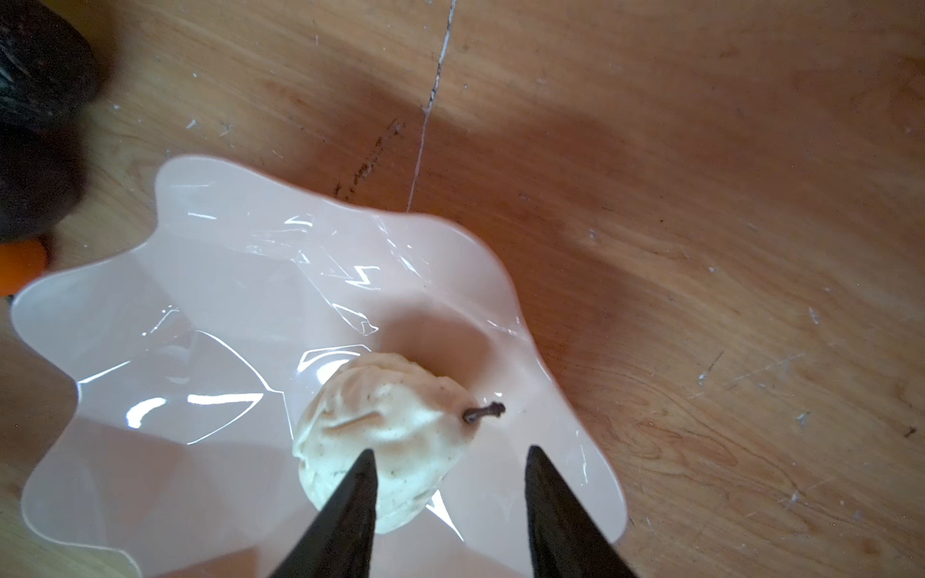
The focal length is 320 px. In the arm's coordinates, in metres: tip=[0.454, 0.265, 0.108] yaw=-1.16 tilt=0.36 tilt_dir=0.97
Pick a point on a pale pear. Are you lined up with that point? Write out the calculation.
Pale pear: pixel (381, 426)
Spot straight below the gripper: (460, 417)
Gap right in the picture ≈ -0.028 m
Gap up in the picture ≈ -0.005 m
Picture right, in the arm's axes = (cos(yaw), sin(yaw)) = (cos(-1.16), sin(-1.16)) = (0.399, -0.917)
Picture up, in the arm's axes = (-sin(yaw), cos(yaw)) = (0.917, 0.399)
Move = gap right × picture right + gap up × picture up = -0.028 × (0.399, -0.917) + (-0.005) × (0.917, 0.399) = (-0.016, 0.024) m
Goal = tip + move = (0.454, 0.265) + (-0.016, 0.024) = (0.438, 0.289) m
Distance to move = √((-0.016)² + 0.024²) = 0.029 m
Lined up (within 0.02 m)? 0.029 ≥ 0.02, so no
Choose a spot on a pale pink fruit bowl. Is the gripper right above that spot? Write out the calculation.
Pale pink fruit bowl: pixel (100, 300)
Spot straight below the gripper: (460, 417)
Gap right in the picture ≈ -0.152 m
Gap up in the picture ≈ 0.035 m
Picture right, in the arm's axes = (cos(yaw), sin(yaw)) = (cos(-1.16), sin(-1.16)) = (0.399, -0.917)
Picture up, in the arm's axes = (-sin(yaw), cos(yaw)) = (0.917, 0.399)
Move = gap right × picture right + gap up × picture up = -0.152 × (0.399, -0.917) + 0.035 × (0.917, 0.399) = (-0.029, 0.153) m
Goal = tip + move = (0.454, 0.265) + (-0.029, 0.153) = (0.425, 0.418) m
Distance to move = √((-0.029)² + 0.153²) = 0.156 m
Lined up (within 0.02 m)? 0.156 ≥ 0.02, so no
